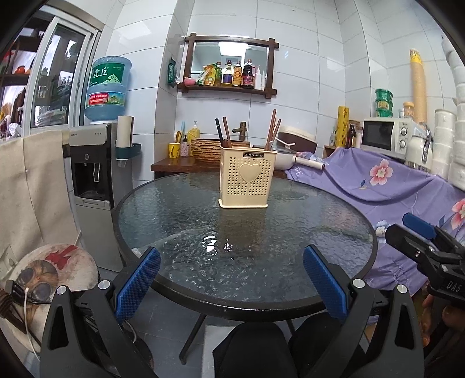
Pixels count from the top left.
the depth move for the purple flowered cloth near (x=383, y=188) to reach the cream perforated utensil holder near (x=246, y=172), relative to the camera, is closer
Which way the cream perforated utensil holder near (x=246, y=172) moves to reach the purple flowered cloth near (x=383, y=188), left or right in the image: right.
